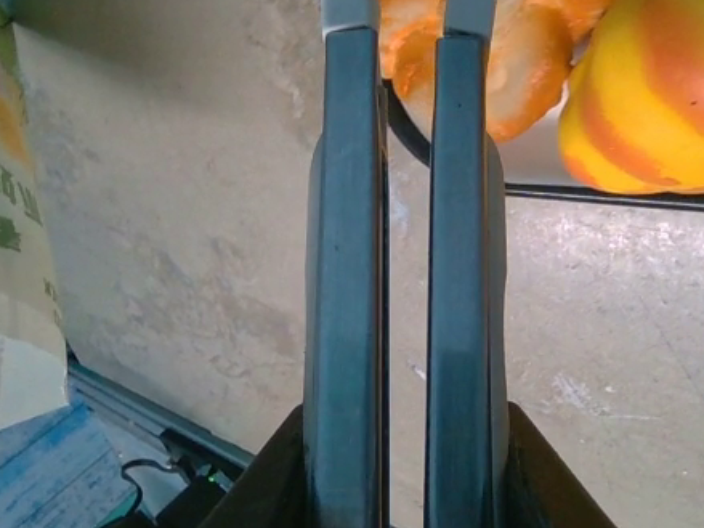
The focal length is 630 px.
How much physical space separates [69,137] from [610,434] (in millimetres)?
389

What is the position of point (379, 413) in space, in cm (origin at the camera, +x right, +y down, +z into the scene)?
(0.3, 1.8, 7.6)

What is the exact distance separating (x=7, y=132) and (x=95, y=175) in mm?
167

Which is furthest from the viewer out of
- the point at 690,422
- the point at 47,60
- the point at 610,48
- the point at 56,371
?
the point at 47,60

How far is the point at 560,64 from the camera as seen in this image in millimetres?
158

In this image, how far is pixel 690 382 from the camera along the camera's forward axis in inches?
8.56

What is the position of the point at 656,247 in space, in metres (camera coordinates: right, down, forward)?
(0.099, -0.005, 0.197)

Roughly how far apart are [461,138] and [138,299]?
0.480 metres

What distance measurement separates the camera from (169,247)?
43.3 centimetres

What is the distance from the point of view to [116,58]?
0.349 m

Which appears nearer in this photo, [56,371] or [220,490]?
[56,371]

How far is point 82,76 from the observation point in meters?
0.385

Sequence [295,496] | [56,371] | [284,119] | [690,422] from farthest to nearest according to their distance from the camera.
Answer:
[284,119], [56,371], [690,422], [295,496]

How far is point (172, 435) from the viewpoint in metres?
0.640

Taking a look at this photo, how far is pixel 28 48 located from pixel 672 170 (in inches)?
16.38

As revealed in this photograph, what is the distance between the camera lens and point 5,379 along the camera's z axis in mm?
252

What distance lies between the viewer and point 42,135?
0.472 metres

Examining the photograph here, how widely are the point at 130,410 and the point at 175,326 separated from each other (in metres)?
0.264

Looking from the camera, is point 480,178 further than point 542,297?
No

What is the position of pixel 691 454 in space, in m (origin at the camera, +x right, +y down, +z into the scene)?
(0.130, 0.073, 0.235)

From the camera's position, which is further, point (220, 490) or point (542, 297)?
point (220, 490)

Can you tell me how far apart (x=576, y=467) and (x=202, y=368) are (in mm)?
315

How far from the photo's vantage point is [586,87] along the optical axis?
135mm
